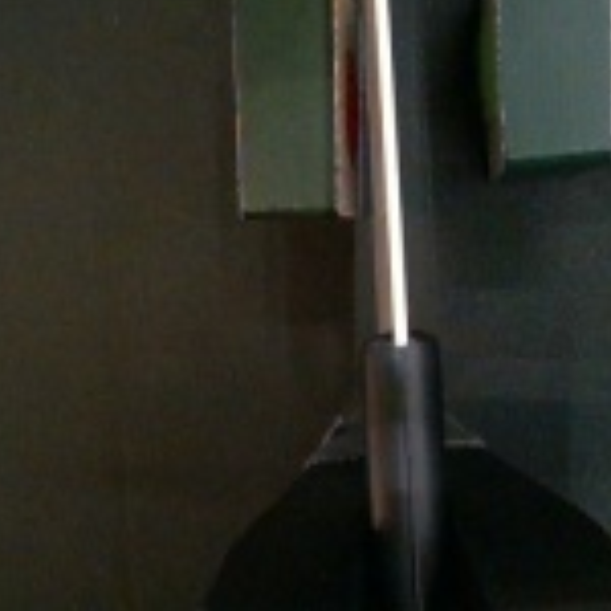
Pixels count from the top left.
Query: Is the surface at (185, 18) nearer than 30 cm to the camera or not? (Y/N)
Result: Y
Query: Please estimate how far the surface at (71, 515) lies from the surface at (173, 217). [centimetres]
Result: Roughly 7.2 cm
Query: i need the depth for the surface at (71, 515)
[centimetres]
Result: Roughly 19.1 cm
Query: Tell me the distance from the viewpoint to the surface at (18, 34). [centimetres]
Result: Roughly 19.0 cm
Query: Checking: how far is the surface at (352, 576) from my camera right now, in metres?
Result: Roughly 0.077 m
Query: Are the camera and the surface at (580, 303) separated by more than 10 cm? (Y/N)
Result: Y
